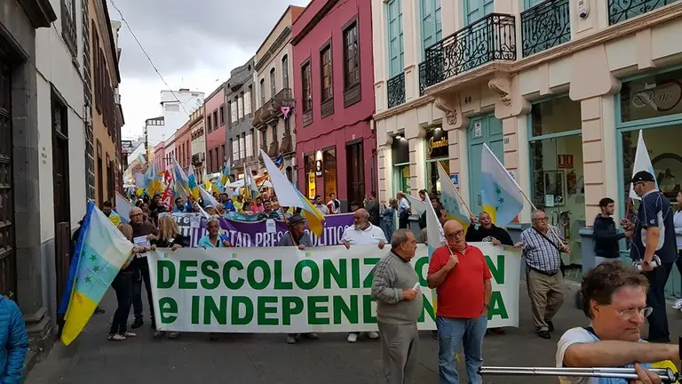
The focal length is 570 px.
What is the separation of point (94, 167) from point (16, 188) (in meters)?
9.34

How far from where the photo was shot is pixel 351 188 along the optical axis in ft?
73.9

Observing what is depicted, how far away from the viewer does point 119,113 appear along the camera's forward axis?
36844 mm

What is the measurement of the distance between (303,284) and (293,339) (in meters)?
0.71

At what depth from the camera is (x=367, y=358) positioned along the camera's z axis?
21.4 feet

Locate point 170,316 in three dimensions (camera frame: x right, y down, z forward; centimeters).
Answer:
(-223, 161, 743)

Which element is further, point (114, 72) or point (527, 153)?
point (114, 72)

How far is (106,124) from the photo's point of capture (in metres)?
21.6

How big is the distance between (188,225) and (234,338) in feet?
17.7

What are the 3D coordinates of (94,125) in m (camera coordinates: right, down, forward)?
(-6.54, -1.76, 15.15)

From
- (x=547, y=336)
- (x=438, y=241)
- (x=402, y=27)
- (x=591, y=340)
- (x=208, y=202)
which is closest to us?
(x=591, y=340)

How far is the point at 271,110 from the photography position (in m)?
31.5

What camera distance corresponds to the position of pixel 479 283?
16.4 ft

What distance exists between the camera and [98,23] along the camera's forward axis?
61.0 feet

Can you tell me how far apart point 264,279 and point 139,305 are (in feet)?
6.98

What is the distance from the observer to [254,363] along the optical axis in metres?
6.48

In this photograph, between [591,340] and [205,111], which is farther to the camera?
[205,111]

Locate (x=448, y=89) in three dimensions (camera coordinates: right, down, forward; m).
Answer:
(2.58, -2.46, 13.66)

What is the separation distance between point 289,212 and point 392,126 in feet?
14.7

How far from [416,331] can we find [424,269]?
234 centimetres

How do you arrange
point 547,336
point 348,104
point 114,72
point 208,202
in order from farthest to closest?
point 114,72, point 348,104, point 208,202, point 547,336

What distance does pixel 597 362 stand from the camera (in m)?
1.97

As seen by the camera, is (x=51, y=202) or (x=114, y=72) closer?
(x=51, y=202)
